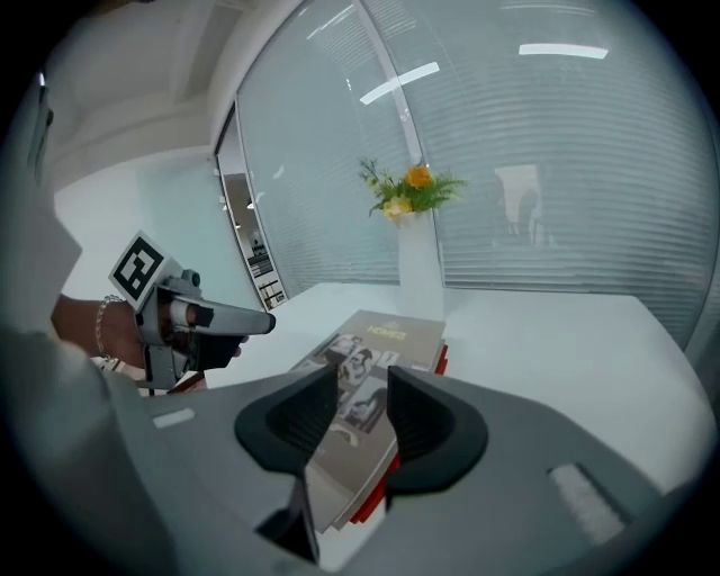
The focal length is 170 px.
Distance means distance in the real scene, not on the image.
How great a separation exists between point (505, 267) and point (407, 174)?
1.241ft

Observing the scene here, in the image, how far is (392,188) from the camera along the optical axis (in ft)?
0.932

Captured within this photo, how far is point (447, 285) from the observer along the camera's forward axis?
19.97 inches

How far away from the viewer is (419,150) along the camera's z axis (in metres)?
0.382

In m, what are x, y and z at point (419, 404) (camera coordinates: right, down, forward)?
(0.028, 0.061, 0.072)

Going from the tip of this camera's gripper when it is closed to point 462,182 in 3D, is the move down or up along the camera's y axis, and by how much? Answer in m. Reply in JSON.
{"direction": "up", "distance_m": 0.195}

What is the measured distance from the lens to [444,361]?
0.237 metres

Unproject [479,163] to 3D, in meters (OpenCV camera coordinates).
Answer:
(0.298, -0.301, 0.325)

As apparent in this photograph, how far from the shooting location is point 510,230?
0.347 m

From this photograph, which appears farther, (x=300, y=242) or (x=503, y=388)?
(x=300, y=242)

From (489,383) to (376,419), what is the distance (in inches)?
7.25

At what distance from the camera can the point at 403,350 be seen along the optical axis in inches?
8.24

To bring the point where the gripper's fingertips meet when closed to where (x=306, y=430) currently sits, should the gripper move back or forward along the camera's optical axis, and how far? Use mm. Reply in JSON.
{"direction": "back", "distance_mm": 35}

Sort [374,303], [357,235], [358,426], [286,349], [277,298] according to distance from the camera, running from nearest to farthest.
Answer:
[358,426]
[286,349]
[374,303]
[357,235]
[277,298]

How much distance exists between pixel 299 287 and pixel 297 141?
80.4 centimetres

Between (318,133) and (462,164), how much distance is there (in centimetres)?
55.3

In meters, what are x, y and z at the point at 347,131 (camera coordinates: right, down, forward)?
(-0.052, -0.529, 0.474)

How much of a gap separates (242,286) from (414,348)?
212.1 centimetres

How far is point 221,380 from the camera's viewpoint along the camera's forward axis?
0.313 m

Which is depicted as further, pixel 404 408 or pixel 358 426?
pixel 358 426

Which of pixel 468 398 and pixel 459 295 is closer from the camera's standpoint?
pixel 468 398

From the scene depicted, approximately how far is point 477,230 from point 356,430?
1.654ft

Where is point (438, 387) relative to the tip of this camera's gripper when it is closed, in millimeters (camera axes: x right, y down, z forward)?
(44, -2, -36)

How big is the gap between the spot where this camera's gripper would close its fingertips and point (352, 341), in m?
0.150

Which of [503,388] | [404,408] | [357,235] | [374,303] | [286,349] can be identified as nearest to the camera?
[404,408]

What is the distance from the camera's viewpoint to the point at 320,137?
1.779 feet

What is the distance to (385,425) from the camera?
0.405 ft
